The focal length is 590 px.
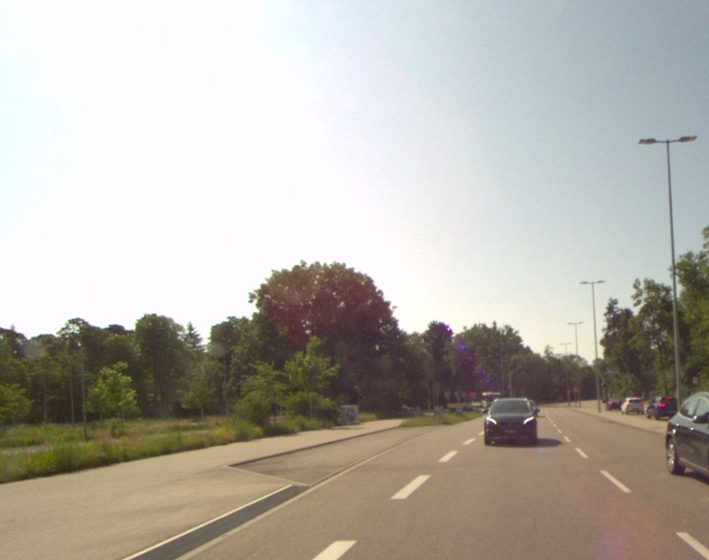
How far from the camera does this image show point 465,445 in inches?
818

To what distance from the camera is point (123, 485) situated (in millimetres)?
14358

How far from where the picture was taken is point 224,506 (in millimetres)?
9311

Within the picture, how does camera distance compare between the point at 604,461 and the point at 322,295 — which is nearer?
the point at 604,461

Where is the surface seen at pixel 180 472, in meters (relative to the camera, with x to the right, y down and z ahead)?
(-4.31, 5.03, 16.32)

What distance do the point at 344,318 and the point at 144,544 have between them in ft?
215

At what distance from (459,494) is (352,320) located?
208 feet

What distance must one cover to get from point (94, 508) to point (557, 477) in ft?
27.4

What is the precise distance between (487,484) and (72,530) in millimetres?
6684

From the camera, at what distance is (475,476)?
12.2m

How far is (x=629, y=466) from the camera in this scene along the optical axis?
12492 millimetres

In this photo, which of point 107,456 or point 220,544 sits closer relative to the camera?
point 220,544

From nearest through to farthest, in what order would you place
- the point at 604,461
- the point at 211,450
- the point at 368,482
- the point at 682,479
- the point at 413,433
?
the point at 682,479 → the point at 368,482 → the point at 604,461 → the point at 211,450 → the point at 413,433

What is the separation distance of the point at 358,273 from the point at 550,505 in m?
72.6

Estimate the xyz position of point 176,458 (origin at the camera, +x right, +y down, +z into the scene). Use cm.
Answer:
(-575, 608, 2143)

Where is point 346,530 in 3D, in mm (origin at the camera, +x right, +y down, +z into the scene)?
(-110, 3285, 7714)

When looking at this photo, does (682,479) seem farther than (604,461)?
No

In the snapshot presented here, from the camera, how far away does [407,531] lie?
24.1 ft

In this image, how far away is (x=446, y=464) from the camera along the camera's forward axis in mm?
15051

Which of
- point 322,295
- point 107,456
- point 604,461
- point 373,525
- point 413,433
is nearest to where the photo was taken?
point 373,525

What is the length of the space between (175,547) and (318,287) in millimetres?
74279

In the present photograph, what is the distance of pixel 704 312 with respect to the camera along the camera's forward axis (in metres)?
71.3

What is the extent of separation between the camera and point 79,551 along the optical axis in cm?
714
